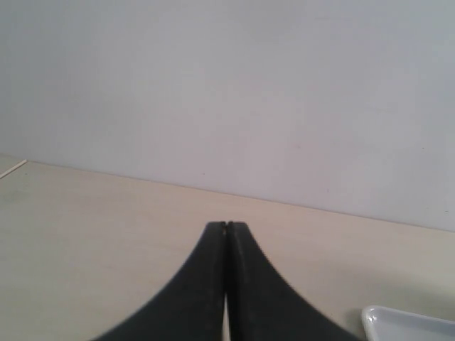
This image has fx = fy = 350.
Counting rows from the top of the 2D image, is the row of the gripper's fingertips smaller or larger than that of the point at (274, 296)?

Smaller

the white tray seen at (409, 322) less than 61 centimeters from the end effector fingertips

Yes

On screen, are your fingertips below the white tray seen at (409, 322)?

No

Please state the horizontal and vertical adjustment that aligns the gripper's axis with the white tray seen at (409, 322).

Right 23.0 centimeters, then down 28.3 centimeters

